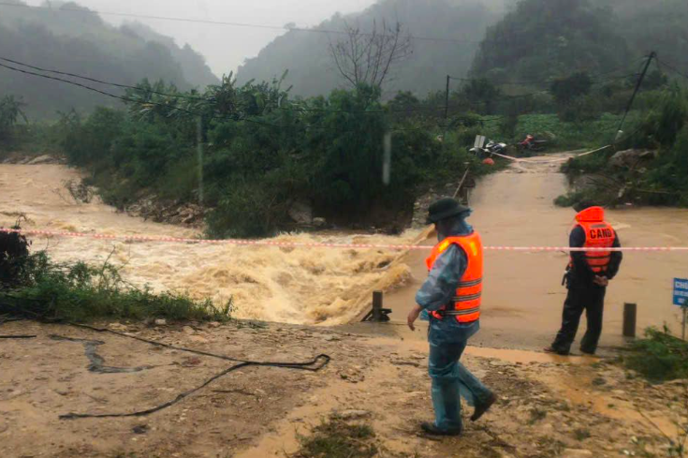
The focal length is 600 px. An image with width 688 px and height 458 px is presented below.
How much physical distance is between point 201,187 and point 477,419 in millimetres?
22628

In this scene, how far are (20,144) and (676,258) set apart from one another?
4608cm

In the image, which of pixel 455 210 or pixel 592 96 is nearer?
pixel 455 210

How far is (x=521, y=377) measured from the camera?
203 inches

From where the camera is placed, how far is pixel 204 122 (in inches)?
1141

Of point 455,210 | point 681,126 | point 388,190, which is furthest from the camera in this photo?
point 388,190

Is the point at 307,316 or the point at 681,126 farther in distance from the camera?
the point at 681,126

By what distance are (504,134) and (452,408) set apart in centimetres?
2791

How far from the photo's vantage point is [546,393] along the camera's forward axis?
473 centimetres

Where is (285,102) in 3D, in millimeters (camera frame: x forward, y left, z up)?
(26828, 2637, 5652)

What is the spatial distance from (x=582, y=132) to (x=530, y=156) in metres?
4.69

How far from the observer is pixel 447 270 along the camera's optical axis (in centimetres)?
369

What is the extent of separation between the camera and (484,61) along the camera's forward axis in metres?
66.1

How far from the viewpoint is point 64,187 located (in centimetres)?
3136

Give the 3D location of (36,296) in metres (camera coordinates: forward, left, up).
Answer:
(6.38, 3.26, -0.72)

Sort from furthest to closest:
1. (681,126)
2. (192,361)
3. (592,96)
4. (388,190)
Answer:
(592,96) > (388,190) > (681,126) > (192,361)

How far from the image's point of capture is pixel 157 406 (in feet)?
13.5

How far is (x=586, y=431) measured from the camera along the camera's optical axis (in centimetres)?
399

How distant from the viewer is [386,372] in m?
5.30

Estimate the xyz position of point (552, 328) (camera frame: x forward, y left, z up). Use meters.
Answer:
(7.16, -2.49, -1.18)

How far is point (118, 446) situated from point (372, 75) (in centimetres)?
3371

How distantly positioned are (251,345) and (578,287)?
126 inches

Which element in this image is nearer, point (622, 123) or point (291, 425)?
point (291, 425)
